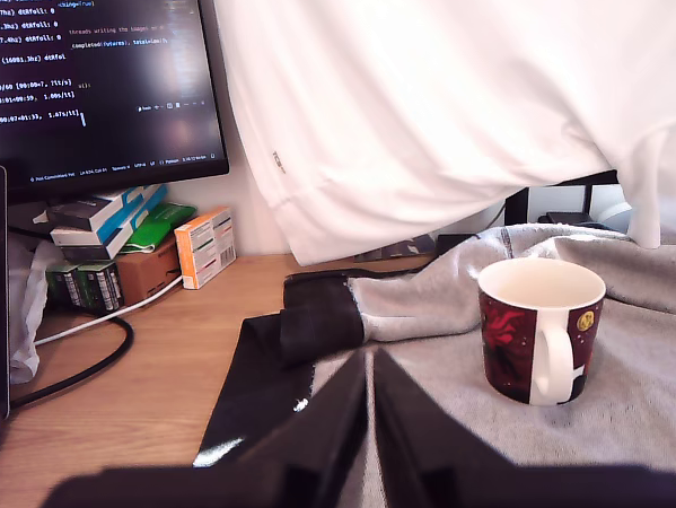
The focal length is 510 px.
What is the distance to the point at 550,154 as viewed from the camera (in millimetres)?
465

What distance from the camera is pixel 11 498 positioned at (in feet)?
1.07

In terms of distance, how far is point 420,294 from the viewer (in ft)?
1.67

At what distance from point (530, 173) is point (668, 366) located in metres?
0.20

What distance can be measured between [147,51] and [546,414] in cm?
50.9

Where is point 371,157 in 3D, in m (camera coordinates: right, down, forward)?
(0.035, -0.100, 0.525)

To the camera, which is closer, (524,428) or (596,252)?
(524,428)

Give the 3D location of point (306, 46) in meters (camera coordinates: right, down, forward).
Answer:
(-0.031, -0.206, 0.506)

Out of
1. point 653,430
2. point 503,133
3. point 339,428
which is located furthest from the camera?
point 503,133

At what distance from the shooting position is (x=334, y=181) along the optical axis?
542mm

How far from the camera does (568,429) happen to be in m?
0.33

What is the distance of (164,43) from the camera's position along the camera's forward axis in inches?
21.46

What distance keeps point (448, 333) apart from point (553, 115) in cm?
21.5

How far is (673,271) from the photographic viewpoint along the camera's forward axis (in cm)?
45.8

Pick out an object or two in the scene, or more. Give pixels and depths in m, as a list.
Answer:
- monitor (97, 67): 0.529 m

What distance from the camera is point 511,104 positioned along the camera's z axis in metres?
0.46

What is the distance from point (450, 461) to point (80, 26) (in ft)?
1.88

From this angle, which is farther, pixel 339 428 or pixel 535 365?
pixel 535 365
